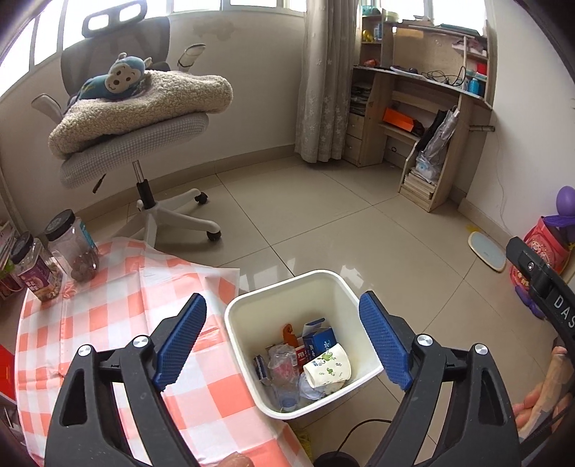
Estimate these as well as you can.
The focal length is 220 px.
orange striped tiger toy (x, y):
Orange striped tiger toy not found.
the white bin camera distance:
16 inches.
